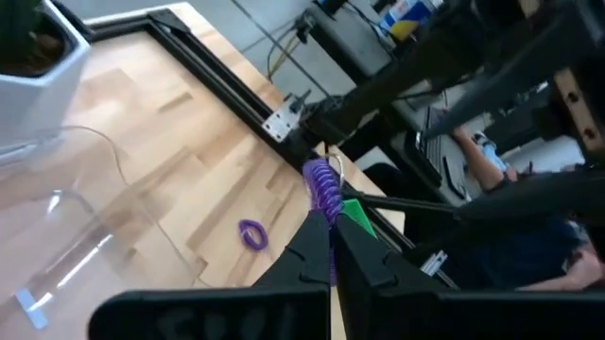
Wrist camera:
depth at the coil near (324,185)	12 cm
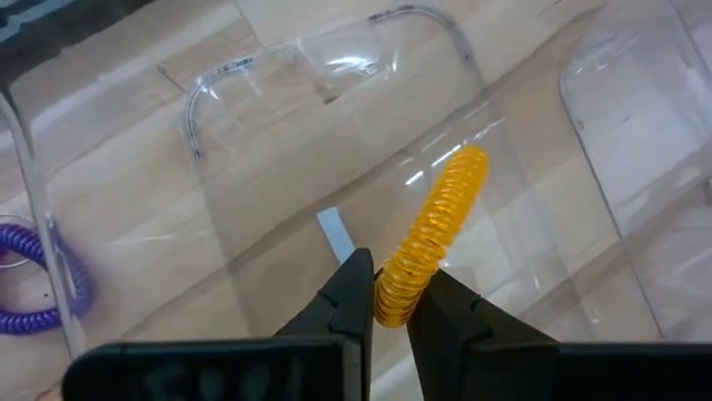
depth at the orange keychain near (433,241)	8 cm
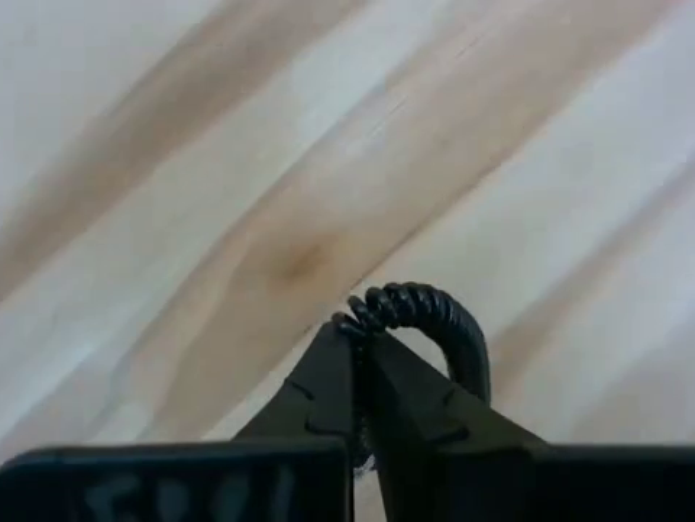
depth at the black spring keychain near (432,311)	11 cm
